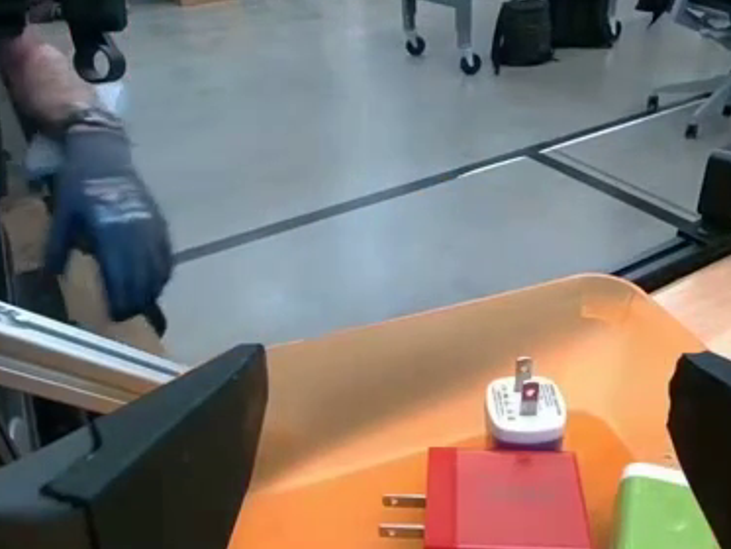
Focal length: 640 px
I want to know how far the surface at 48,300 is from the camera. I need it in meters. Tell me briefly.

About 0.41m.

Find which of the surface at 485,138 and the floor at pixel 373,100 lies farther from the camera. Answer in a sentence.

The floor at pixel 373,100 is the more distant one.

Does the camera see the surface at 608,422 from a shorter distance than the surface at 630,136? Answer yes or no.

Yes.

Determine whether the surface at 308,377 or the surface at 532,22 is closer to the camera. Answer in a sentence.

That's the surface at 308,377.

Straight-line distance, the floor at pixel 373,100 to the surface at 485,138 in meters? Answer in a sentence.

It comes to 0.77m.

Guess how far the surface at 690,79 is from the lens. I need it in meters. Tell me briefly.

Roughly 3.23m.

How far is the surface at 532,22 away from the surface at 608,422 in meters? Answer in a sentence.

It's about 3.54m.

